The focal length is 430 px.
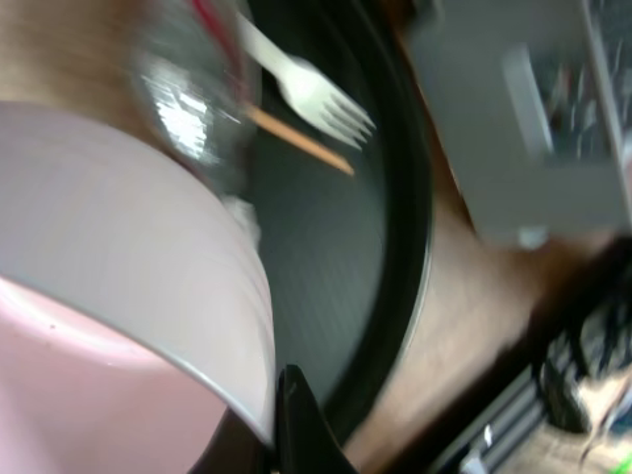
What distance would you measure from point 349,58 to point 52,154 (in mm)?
215

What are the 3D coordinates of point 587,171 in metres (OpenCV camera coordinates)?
(0.148, -0.036, 0.247)

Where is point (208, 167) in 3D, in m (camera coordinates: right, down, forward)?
(-0.046, -0.029, 0.178)

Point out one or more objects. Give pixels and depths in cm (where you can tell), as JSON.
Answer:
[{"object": "thin wooden stick", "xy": [296, 138], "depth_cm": 24.5}, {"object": "white plastic fork", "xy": [310, 99], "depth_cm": 24.0}, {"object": "pink bowl", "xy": [26, 303]}]

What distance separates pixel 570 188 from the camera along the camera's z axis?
0.849 feet

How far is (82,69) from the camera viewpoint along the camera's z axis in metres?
0.189

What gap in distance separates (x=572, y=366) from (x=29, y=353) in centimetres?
40.0

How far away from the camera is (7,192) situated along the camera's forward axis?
63 millimetres

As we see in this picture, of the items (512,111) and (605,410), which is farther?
(605,410)

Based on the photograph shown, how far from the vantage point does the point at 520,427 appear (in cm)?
35.8

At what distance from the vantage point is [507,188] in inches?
11.34

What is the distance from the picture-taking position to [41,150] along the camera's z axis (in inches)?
2.87

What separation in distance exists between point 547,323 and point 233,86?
1.140 feet

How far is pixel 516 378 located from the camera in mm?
365

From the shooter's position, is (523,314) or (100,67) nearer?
(100,67)

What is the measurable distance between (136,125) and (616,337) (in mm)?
419

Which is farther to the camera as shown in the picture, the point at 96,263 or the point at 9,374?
the point at 9,374

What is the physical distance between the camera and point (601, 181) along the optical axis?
0.803ft
